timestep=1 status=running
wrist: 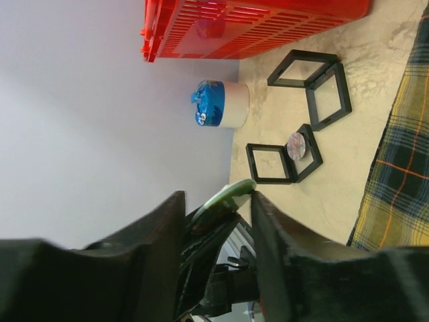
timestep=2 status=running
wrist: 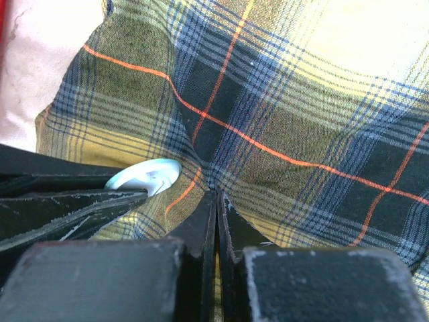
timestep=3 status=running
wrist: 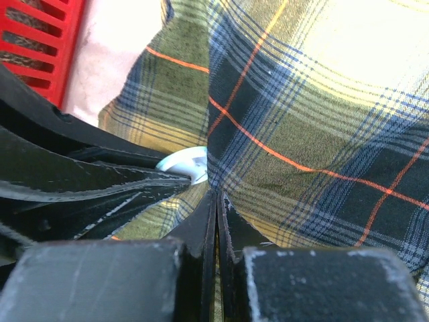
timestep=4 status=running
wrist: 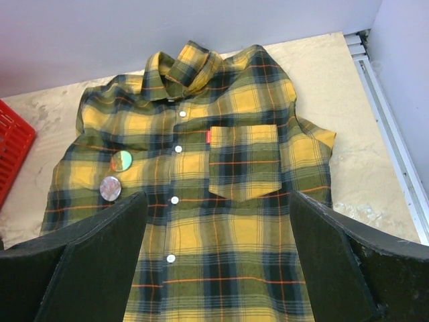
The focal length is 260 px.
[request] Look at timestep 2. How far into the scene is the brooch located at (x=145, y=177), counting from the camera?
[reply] 0.130 m
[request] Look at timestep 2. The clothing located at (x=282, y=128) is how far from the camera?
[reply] 0.119 m
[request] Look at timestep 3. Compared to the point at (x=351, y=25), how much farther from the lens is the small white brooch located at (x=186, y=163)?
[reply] 0.029 m
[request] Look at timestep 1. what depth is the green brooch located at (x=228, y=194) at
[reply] 0.144 m
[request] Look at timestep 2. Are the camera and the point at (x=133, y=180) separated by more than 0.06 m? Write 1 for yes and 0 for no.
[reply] 1
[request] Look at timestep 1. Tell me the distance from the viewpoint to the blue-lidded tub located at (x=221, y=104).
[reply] 0.600 m
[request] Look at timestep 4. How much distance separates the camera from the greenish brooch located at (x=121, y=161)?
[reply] 0.492 m
